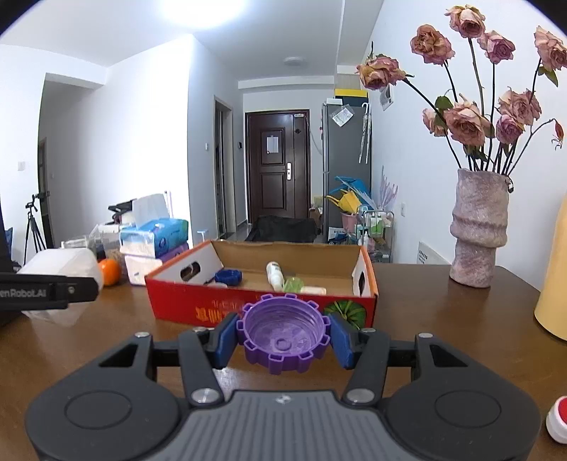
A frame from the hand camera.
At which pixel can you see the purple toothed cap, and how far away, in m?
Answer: (283, 333), 0.134 meters
